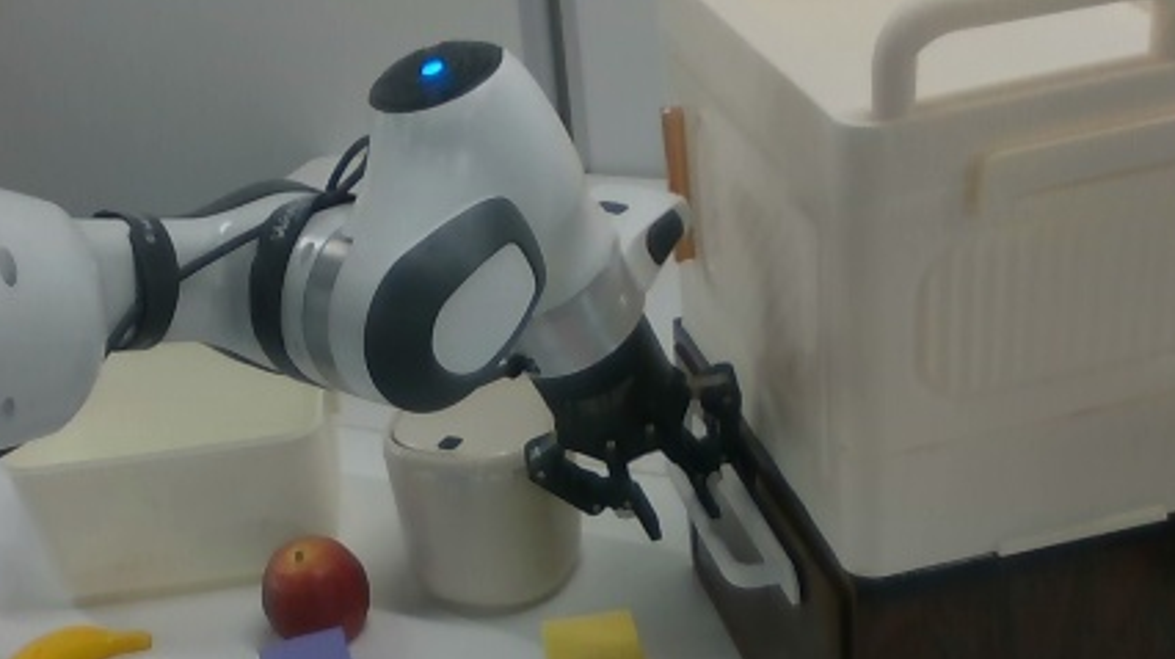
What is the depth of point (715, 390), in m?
0.971
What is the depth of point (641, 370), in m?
0.924
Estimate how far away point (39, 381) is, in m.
0.637
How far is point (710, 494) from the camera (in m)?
1.031
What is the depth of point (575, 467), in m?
1.021
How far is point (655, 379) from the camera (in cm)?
93.5
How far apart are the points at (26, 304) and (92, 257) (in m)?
0.048
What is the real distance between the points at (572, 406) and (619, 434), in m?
0.058
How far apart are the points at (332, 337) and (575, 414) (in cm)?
18.6
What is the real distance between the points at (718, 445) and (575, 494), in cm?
9.1
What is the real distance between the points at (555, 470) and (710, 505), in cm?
10.3
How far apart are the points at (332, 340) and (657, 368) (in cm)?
21.7
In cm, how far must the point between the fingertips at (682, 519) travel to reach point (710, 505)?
2.8
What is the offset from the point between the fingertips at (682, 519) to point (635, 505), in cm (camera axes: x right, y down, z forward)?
-3.2, -0.8, -2.6
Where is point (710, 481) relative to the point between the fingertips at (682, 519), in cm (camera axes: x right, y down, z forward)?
1.3, -2.3, -3.3
